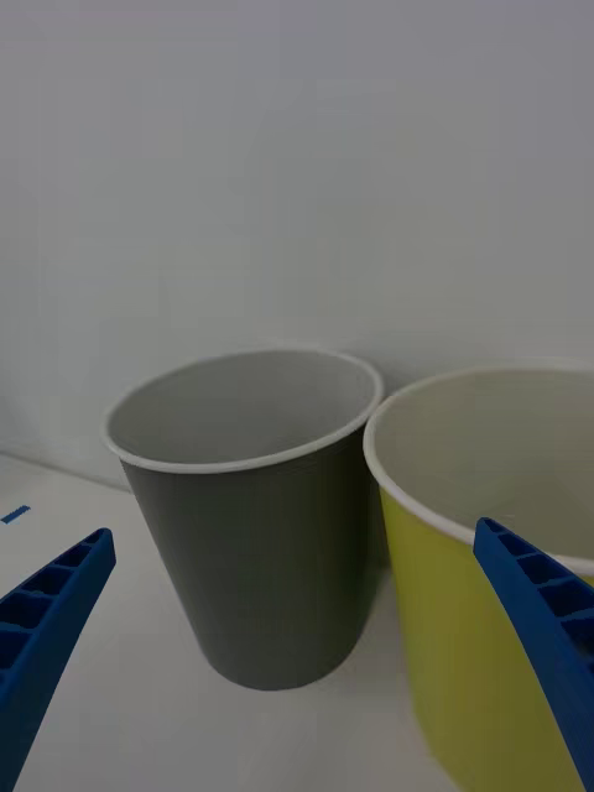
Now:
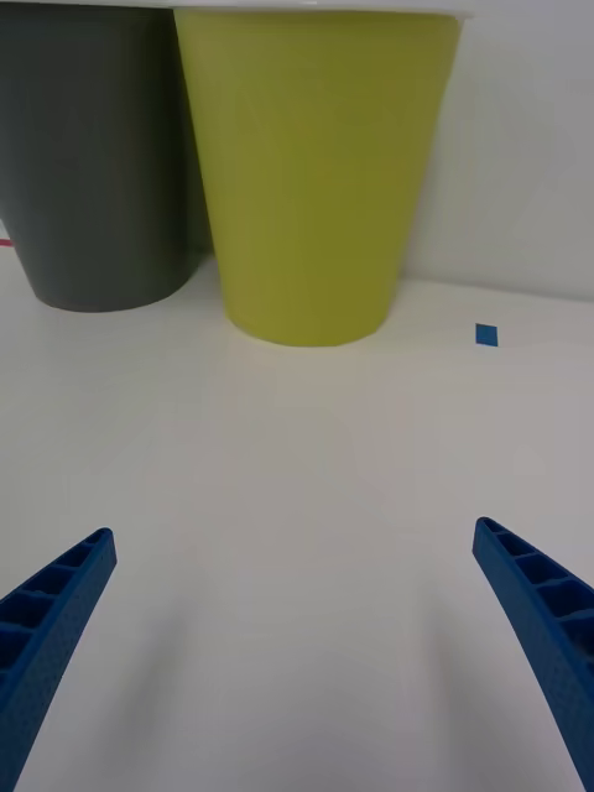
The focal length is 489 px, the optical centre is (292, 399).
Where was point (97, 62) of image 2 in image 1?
[281, 504]
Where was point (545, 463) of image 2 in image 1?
out of view
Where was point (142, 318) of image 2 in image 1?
[314, 708]
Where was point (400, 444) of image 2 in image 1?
out of view
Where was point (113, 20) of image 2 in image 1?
[302, 468]
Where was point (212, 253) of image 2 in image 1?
[389, 566]
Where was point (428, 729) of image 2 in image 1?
out of view
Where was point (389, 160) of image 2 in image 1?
out of view
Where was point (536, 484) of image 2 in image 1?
out of view
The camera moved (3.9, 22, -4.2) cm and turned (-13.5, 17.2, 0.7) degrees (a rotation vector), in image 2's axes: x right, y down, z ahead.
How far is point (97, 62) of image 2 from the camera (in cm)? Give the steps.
In image 1: (281, 504)
Lens distortion: too large to triangulate
Estimated depth ≈ 32.1 cm
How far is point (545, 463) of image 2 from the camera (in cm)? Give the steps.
In image 1: out of view, so can't triangulate
Estimated depth ≈ 31.1 cm
